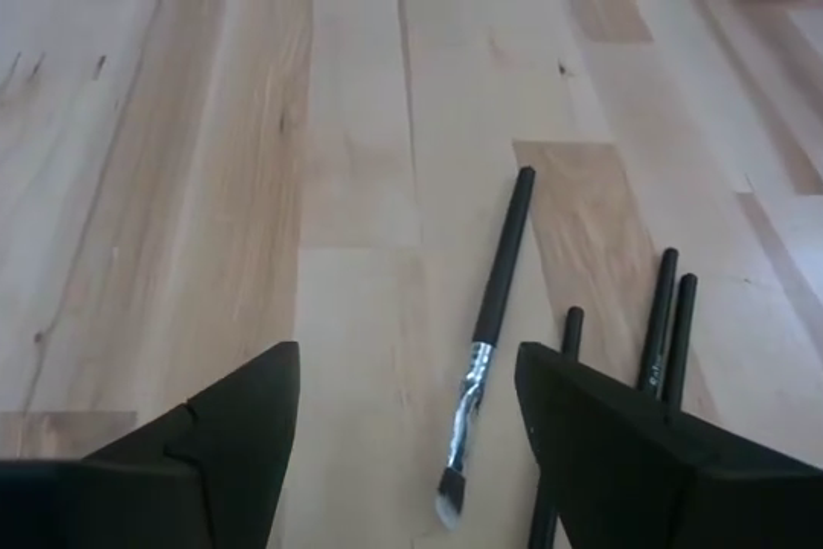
Q: Along the direction of approach, how far does the brush at (450, 500) lie ahead of the tips (centimeters)?
A: 1.0 centimeters.
Q: Does the brush at (450, 500) lie on the left-hand or right-hand side of the gripper?
A: Right.
Q: In the gripper's frame of reference, is the brush at (450, 500) up or down from the jaws' axis, and how much (centimeters)?
A: Down: 4.8 centimeters.
